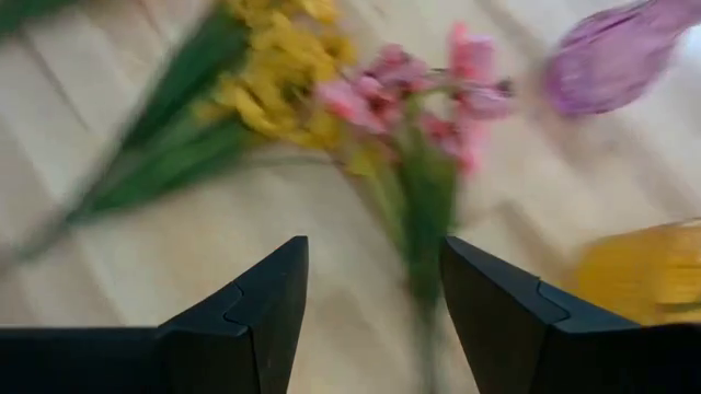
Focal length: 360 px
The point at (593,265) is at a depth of 0.224 m.
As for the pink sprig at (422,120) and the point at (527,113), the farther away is the point at (527,113).
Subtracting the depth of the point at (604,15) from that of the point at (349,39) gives 0.055 m.
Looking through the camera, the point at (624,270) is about 0.200 m away.
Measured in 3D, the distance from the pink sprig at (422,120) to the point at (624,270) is 0.144 m.
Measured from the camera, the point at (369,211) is 0.245 m away.
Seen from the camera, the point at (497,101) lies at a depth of 0.175 m.
